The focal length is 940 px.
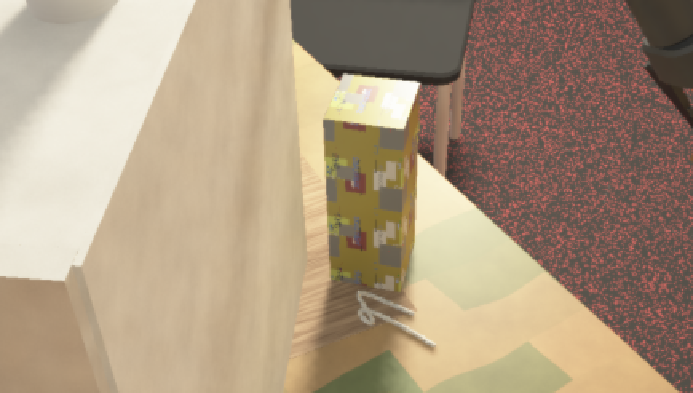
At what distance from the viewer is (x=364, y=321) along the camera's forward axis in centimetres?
88.5

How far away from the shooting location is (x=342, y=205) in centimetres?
85.9

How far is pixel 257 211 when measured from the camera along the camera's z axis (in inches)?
26.07

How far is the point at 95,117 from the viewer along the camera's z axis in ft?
1.282

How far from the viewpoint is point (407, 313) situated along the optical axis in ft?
2.931

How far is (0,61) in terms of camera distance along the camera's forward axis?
0.426 metres

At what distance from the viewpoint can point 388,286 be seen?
2.999 ft

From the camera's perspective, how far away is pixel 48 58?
1.400 feet

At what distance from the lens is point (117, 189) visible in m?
0.359
